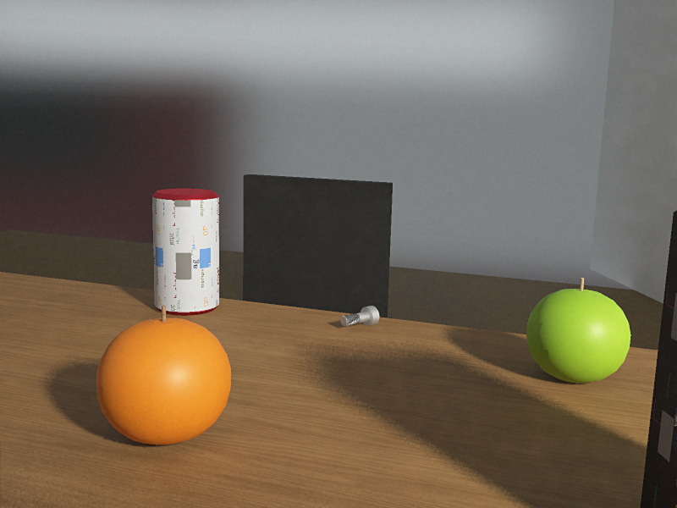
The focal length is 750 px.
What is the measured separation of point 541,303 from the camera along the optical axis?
591 mm

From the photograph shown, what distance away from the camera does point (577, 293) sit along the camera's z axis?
58.0cm

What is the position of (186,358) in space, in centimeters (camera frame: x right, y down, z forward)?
(-8.9, 6.1, 43.7)

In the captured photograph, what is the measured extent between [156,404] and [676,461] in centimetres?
27.4

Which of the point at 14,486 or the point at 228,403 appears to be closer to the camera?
the point at 14,486

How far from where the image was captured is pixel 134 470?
0.43m

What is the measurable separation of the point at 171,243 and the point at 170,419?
1.067 ft

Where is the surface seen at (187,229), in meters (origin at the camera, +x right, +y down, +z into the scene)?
(-0.148, -0.024, 0.730)

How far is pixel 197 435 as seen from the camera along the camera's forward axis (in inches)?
18.08

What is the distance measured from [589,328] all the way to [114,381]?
1.117ft

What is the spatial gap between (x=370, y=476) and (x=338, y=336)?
10.61 inches

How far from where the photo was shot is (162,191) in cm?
74.8

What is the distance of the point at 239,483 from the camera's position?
0.42m

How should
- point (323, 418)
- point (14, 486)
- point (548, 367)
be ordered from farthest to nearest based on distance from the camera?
point (548, 367) > point (323, 418) > point (14, 486)

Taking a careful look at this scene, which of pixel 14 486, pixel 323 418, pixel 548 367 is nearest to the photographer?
pixel 14 486

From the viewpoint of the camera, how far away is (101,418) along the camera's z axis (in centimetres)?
50.0

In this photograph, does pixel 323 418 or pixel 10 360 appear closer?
pixel 323 418

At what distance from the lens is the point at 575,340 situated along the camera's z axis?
1.825 ft

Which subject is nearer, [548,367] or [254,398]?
[254,398]

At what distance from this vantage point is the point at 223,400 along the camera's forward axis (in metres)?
0.46

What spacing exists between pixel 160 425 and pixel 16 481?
0.08 meters

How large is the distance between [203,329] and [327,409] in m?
0.12

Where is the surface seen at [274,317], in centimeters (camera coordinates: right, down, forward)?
(-6.4, 6.4, 75.1)
